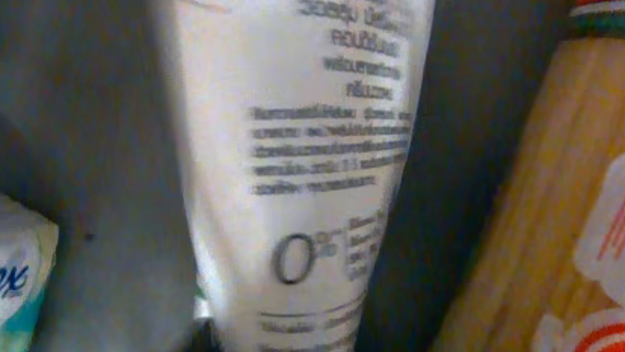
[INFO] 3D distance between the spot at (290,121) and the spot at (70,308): 9.4 cm
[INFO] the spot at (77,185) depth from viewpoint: 12.5 cm
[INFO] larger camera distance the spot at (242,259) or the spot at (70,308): the spot at (70,308)
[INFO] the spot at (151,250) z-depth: 12.3 cm
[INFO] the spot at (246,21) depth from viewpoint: 7.2 cm
